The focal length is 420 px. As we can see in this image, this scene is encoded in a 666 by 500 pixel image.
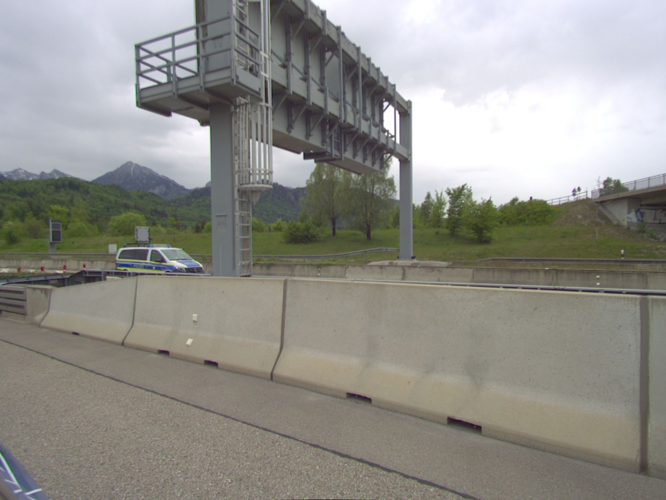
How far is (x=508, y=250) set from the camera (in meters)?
41.5

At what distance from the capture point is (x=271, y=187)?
9242mm

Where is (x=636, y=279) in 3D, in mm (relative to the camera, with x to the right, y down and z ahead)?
(12925, 1216, 17838)

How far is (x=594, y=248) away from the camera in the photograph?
40.7 metres

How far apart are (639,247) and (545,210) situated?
61.2 feet

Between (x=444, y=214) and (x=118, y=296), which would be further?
(x=444, y=214)

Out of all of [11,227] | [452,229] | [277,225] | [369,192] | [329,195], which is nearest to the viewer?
[369,192]

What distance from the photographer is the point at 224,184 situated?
31.0 ft

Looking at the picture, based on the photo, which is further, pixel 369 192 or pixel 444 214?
pixel 444 214

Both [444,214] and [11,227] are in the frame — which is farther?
[11,227]

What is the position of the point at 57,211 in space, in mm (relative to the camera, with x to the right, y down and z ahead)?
(-48908, -6615, 73137)

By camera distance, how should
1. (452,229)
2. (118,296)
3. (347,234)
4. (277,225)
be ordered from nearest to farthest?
1. (118,296)
2. (452,229)
3. (347,234)
4. (277,225)

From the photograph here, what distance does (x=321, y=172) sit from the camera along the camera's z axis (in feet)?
186

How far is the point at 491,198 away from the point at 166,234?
57.2 m

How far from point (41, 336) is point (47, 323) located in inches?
36.5

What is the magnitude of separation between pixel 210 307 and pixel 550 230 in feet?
182

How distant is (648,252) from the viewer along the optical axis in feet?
129

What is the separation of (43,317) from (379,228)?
1695 inches

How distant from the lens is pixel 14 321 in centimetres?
1015

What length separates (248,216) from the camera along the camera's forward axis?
9665 millimetres

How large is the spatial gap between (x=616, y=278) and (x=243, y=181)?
56.1 feet

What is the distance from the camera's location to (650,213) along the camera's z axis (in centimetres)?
5137

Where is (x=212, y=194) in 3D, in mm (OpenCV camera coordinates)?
(-2794, -1244, 9592)
